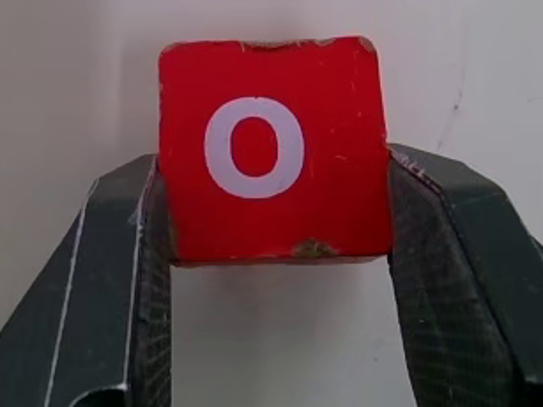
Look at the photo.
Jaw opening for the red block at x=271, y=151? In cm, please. approx. 3.1 centimetres
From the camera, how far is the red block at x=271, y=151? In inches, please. approx. 3.8 inches
